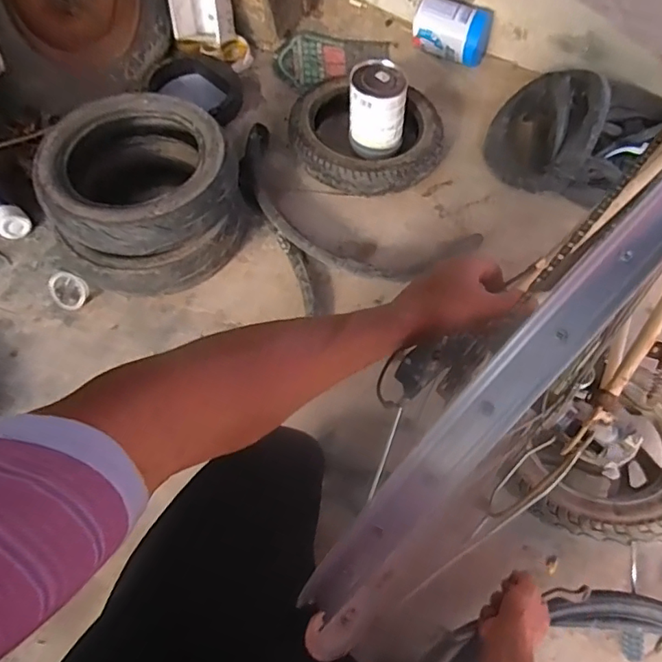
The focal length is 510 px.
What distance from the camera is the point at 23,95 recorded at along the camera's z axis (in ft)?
4.351

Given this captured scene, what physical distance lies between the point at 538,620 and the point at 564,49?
1.463 m

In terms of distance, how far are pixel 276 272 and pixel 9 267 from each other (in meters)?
0.572

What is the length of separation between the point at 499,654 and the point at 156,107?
1186 mm

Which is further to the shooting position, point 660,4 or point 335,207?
point 660,4

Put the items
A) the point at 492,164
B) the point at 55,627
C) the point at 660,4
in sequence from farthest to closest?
1. the point at 660,4
2. the point at 492,164
3. the point at 55,627

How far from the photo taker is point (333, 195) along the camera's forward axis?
1.241m

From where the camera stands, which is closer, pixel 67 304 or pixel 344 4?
pixel 67 304

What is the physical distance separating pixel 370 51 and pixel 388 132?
1.587 feet

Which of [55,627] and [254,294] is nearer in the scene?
[55,627]

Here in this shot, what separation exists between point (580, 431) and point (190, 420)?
32.4cm

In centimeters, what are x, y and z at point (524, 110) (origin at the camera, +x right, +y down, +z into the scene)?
(51.0, -56.5, 134.9)

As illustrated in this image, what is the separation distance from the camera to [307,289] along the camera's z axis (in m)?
1.108

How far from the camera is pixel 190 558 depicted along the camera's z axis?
23.16 inches

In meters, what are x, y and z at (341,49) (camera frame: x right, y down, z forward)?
(0.044, -0.790, 1.575)

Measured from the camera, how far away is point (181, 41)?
1517mm

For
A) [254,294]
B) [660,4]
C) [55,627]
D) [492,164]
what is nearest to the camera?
[55,627]

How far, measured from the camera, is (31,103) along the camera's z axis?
4.448ft

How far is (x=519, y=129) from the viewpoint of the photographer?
1.300 m

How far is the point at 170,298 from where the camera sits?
1137 mm

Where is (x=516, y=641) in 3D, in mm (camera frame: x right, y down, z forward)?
(206, 346, 511)

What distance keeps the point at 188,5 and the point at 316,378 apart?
1.436 metres

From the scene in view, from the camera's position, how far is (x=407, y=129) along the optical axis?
132.6 centimetres
